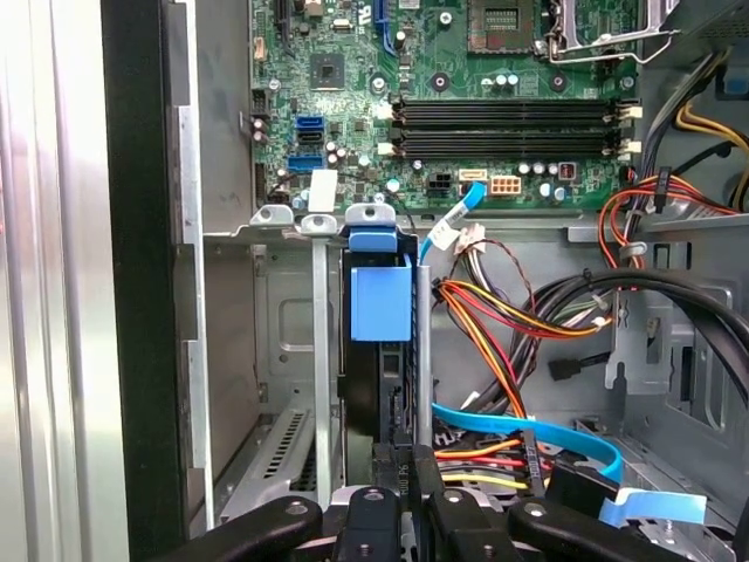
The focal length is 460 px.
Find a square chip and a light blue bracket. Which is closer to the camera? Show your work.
Square chip: pixel (325, 64), depth ≈ 29.0 cm
Light blue bracket: pixel (380, 289), depth ≈ 16.2 cm
Compare the depths: 16.2 < 29.0
Answer: light blue bracket
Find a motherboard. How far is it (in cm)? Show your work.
Position in the image: (425, 98)
Edge pixels: (251, 107), (632, 107)
Size in the image = 632 - 251 = 381 px
Physical size ≈ 23.4 cm
Depth = focal length * physical size / size in the image = 460 * 23.4 / 381 = 28.3 cm
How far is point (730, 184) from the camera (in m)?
0.305
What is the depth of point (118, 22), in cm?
14.0
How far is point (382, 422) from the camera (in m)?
0.170
